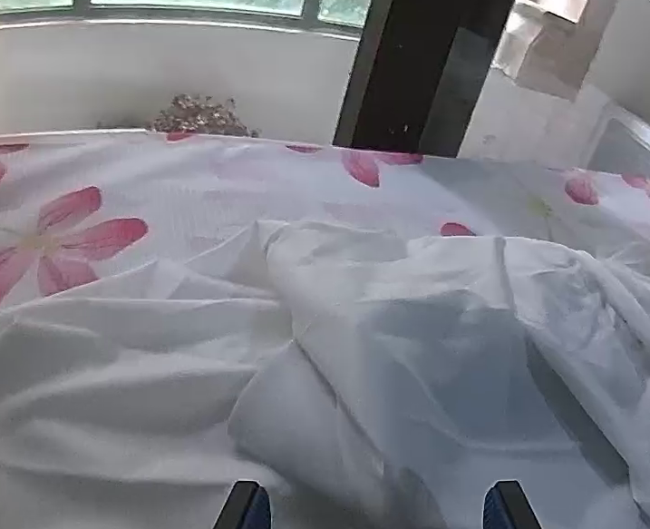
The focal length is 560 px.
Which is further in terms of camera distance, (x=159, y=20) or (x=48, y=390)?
(x=159, y=20)

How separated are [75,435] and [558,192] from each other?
0.398 m

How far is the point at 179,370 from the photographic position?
20.2 cm

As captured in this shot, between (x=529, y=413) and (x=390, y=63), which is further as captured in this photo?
(x=390, y=63)

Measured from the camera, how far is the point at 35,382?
0.181 m

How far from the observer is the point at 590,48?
188.3 cm

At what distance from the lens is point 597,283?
23.1 cm

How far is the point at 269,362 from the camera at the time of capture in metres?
0.177

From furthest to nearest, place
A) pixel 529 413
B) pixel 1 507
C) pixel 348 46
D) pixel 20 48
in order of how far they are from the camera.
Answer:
pixel 348 46 > pixel 20 48 > pixel 529 413 > pixel 1 507

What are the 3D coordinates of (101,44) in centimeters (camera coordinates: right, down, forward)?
(-66.1, -66.2, 147.8)

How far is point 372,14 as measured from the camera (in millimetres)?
416

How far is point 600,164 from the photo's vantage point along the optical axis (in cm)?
212.2

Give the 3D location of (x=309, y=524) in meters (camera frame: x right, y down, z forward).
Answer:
(-0.006, 0.078, 0.156)

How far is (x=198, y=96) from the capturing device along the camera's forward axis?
1646mm

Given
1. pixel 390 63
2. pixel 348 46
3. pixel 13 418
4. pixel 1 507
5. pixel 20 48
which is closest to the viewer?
pixel 1 507

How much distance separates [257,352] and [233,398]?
0.029m

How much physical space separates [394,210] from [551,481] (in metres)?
0.201

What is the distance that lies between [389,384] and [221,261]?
4.93 inches

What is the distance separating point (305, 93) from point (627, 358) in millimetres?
1687

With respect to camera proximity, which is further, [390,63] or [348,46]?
[348,46]

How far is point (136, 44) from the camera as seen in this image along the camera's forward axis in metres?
1.512

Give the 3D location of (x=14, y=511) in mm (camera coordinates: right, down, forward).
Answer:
(-96, 69, 138)

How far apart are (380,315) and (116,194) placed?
0.592 feet
